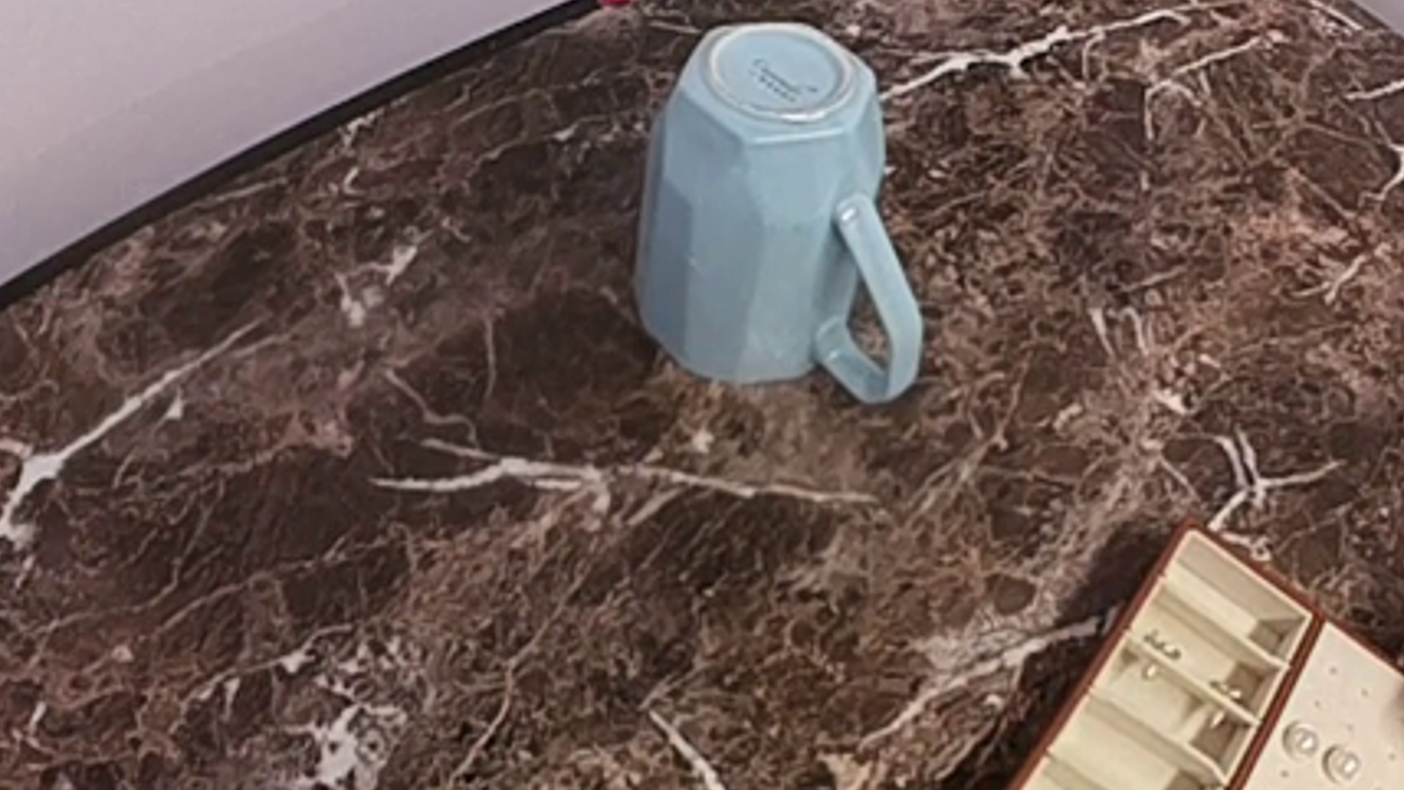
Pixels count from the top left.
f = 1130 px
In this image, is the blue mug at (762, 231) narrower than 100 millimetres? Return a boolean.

true

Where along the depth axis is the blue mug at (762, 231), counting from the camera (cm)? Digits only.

34.5

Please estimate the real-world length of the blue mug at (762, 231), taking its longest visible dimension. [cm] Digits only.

12.3

